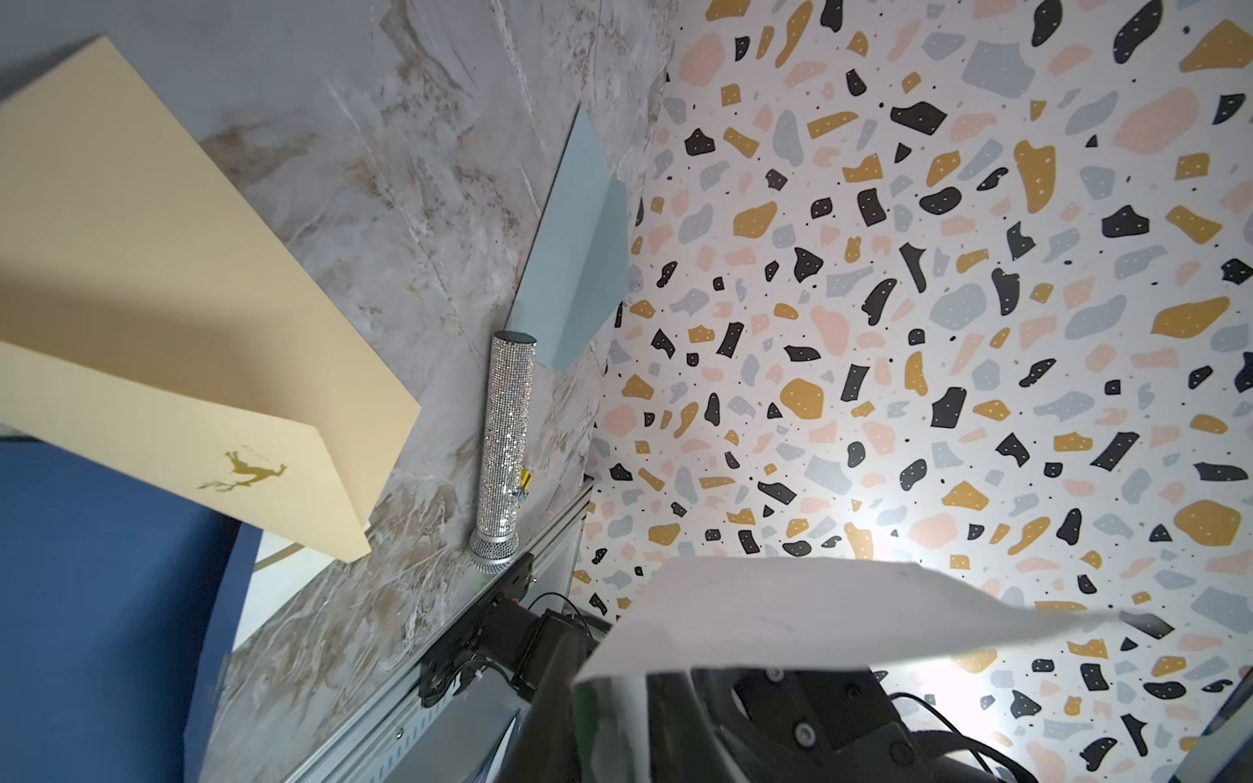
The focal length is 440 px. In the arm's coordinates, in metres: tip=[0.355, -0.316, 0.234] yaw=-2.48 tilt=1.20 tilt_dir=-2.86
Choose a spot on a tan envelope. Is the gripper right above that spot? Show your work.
Tan envelope: at (224, 425)
Going straight down, the gripper lands at: (112, 410)
Offset right in the picture ≈ 0.017 m
Offset up in the picture ≈ -0.024 m
Picture right, in the arm's axes = (cos(yaw), sin(yaw)) = (cos(-2.48), sin(-2.48)) = (-0.789, -0.614)
Picture up, in the arm's axes = (-sin(yaw), cos(yaw)) = (0.614, -0.789)
Move = offset right · picture right + offset up · picture up = 0.017 · (-0.789, -0.614) + (-0.024) · (0.614, -0.789) = (-0.028, 0.008) m
Goal = tip + move = (0.355, -0.316) + (-0.028, 0.008) = (0.327, -0.308) m
Distance to move = √((-0.028)² + 0.008²) = 0.029 m
Lined up (within 0.02 m)? 0.029 ≥ 0.02, so no
